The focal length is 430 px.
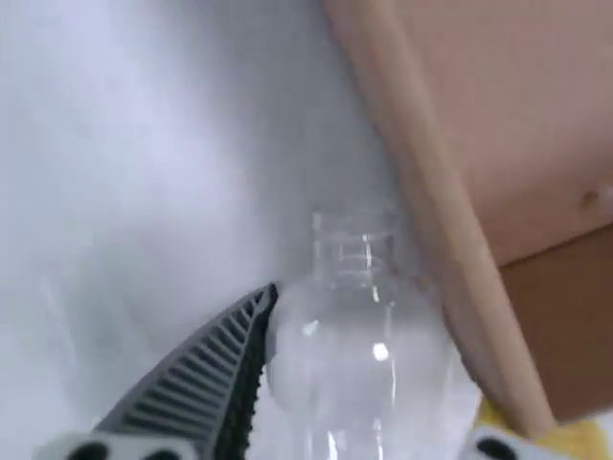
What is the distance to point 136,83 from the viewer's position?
0.383 ft

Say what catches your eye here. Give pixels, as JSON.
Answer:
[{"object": "clear bottle", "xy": [359, 287]}]

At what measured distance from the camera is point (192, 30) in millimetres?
113

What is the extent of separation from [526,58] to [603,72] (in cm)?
2.2

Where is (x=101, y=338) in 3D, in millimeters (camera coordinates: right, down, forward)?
(-65, 34, 136)

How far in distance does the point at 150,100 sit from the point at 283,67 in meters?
0.037

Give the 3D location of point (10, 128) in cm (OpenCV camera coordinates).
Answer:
(-8.3, -2.8, 12.0)

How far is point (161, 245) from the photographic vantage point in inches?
5.02

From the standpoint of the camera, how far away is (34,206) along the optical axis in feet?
0.412

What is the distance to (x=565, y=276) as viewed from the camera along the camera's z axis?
0.391 ft

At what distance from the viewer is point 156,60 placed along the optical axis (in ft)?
0.378

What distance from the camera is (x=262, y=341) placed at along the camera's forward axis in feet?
0.365

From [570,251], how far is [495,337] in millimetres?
61

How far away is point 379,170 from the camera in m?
0.121

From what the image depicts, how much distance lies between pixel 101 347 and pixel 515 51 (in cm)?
15.0
